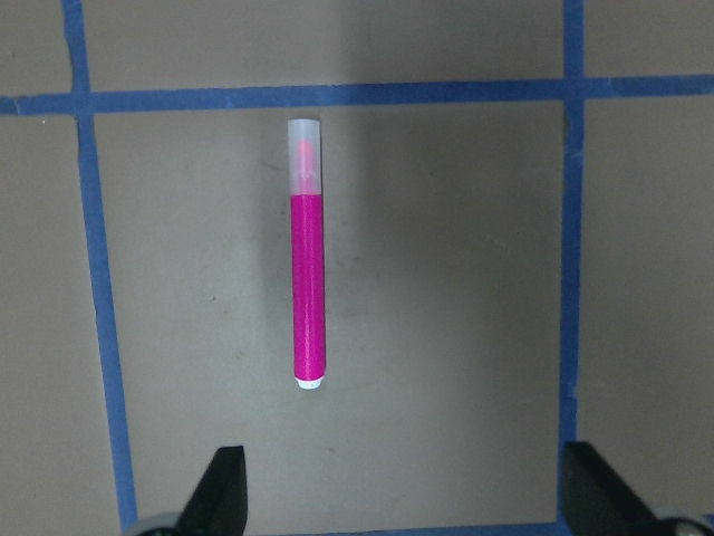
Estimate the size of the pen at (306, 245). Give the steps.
Physical size ≈ 14.0 cm
Endpoints: (304, 118), (310, 388)
Size in the image = √((310 − 304)² + (388 − 118)²) = 270 px
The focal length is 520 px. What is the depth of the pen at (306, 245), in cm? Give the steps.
Distance from the camera = focal length × physical size ÷ size in the image = 520 × 14.0 ÷ 270 = 27.0 cm
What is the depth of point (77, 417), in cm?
28.5
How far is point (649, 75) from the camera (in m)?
0.25
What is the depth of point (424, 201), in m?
0.26
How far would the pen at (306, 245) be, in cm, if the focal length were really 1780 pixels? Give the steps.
Distance from the camera = focal length × physical size ÷ size in the image = 1780 × 14.0 ÷ 270 = 92.3 cm
